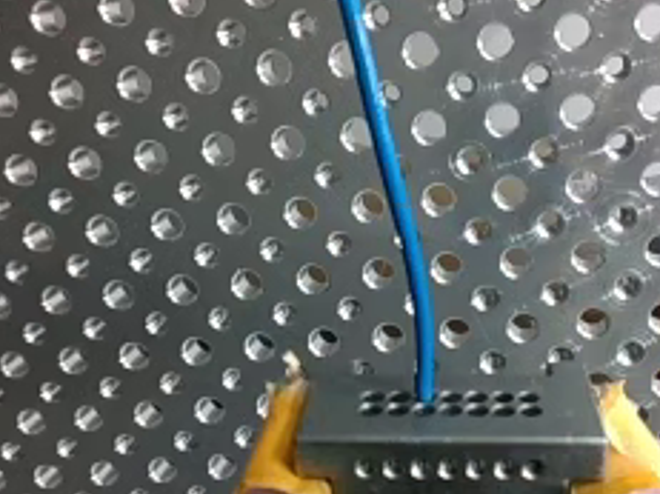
For the grey connector at x=450, y=424 and the surface at x=390, y=298, whose distance to the camera is larger?
The surface at x=390, y=298
How far away from the viewer does the surface at x=430, y=38 sit? Use millimeters. Roughly is fine.
Around 228 mm
Calculate the distance from the surface at x=138, y=312 to the grey connector at x=450, y=424. Use millimeters. Roughly is fine.
Around 174 mm
For this image, is the surface at x=547, y=201 less than 100 mm away from the camera?
No
I'd like to know how much farther the surface at x=138, y=312 is than the surface at x=647, y=127 from where the camera is. Use millimeters. Roughly is fine.
Around 49 mm
Let me check the distance from the surface at x=370, y=198 to the surface at x=430, y=38. Use millimeters. Roughly is fine.
Around 48 mm
Could you estimate how far the surface at x=127, y=338 is from the camera? Use millimeters. Roughly is fine.
Around 274 mm
